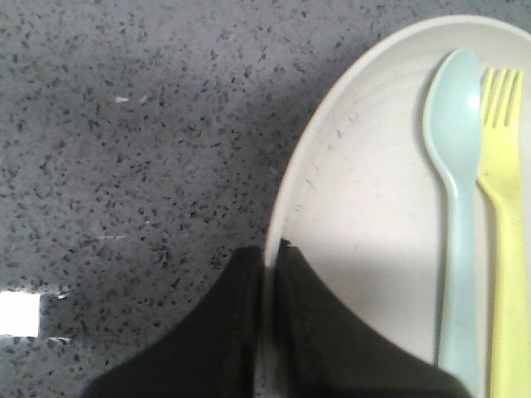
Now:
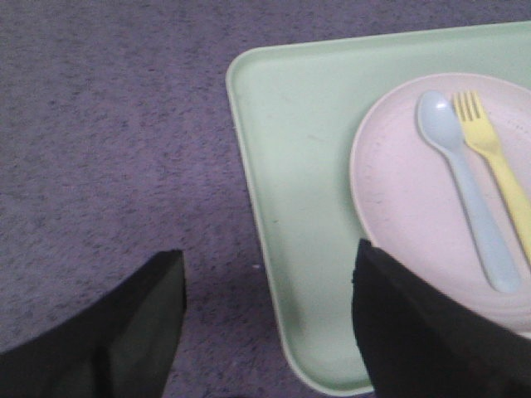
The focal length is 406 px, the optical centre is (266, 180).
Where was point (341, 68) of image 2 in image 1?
out of view
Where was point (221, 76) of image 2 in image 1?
out of view
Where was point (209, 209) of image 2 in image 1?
out of view
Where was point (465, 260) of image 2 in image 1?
out of view
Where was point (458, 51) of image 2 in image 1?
out of view
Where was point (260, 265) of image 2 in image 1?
out of view
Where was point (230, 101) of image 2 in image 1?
out of view
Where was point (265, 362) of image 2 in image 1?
out of view
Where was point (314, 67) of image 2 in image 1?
out of view
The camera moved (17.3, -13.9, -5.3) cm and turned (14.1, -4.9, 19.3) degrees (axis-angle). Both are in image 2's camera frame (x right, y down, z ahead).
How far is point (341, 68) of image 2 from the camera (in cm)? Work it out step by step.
Same point in image 1: out of view, so can't triangulate
Depth ≈ 35.4 cm
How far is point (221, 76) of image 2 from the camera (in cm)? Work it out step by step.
Same point in image 1: out of view, so can't triangulate
Depth ≈ 34.6 cm
